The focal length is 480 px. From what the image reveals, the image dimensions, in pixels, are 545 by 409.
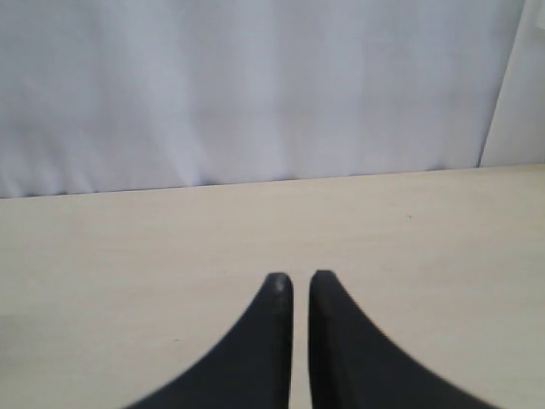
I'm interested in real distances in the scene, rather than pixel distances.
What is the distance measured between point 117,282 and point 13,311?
9.6 cm

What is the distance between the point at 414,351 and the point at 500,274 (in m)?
0.150

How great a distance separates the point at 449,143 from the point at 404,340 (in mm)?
381

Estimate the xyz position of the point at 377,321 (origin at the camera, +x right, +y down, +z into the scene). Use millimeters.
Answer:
(93, 104, 426)

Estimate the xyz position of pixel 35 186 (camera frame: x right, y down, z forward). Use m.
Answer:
(-0.343, -0.026, 0.710)

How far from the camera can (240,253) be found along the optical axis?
0.541 metres

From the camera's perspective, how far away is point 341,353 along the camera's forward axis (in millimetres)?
78

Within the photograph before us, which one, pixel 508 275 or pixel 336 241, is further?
pixel 336 241

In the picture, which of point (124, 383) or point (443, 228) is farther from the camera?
point (443, 228)

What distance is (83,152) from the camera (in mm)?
683

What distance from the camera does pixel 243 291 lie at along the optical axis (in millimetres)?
478

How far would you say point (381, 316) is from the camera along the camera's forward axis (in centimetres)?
43.1

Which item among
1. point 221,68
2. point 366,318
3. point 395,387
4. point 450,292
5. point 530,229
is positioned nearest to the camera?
point 395,387

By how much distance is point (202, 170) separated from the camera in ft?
2.309

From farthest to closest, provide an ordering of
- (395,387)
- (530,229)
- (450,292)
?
(530,229), (450,292), (395,387)

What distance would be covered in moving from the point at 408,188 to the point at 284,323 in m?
0.607

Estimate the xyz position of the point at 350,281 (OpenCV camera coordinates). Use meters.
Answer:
(0.079, 0.078, 0.482)

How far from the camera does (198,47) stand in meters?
0.612

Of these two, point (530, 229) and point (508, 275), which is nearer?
point (508, 275)

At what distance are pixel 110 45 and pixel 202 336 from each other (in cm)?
39.2

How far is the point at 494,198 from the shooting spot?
624 millimetres

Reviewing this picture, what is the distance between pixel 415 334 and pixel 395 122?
1.150 ft

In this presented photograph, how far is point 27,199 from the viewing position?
71.3 cm
